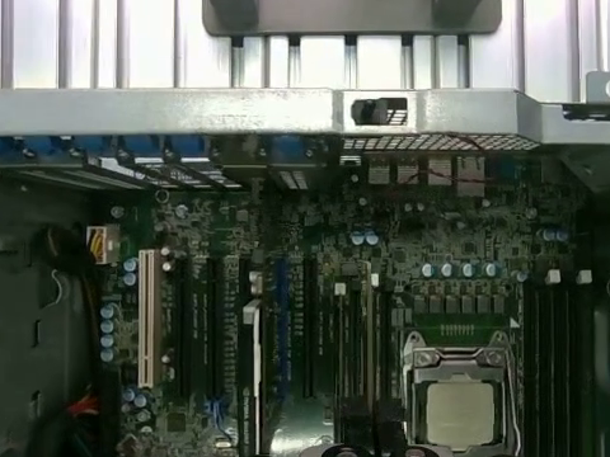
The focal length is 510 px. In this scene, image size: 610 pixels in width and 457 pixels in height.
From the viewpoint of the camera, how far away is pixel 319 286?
0.327 m

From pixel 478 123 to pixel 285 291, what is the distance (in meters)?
0.184

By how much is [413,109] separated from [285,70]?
0.195m

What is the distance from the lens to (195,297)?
0.330 m

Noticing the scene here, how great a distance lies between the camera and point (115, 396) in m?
0.322

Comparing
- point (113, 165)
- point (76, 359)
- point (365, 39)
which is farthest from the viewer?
point (365, 39)

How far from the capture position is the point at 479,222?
0.325 meters

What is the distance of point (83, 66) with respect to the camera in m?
0.359

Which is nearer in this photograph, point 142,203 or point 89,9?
point 142,203

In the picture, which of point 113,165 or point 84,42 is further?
point 84,42

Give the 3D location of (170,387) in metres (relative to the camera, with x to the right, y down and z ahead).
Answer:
(-0.086, 0.103, 0.330)

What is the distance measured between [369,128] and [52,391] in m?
0.235

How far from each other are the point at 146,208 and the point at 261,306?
0.116m

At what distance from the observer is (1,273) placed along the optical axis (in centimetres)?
24.7

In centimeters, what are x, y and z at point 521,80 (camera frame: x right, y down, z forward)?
(15.3, -10.5, 34.5)

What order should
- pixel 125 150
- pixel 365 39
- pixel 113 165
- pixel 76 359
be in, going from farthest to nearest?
pixel 365 39 → pixel 76 359 → pixel 113 165 → pixel 125 150

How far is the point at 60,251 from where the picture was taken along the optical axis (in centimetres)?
27.4

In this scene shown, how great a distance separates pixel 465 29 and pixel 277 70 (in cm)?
13.4

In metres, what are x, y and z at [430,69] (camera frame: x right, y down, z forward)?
(0.088, -0.112, 0.348)

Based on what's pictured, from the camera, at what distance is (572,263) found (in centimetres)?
31.9

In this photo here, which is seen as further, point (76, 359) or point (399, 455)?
point (76, 359)

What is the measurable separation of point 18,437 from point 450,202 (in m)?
0.276

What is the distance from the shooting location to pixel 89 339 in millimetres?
329
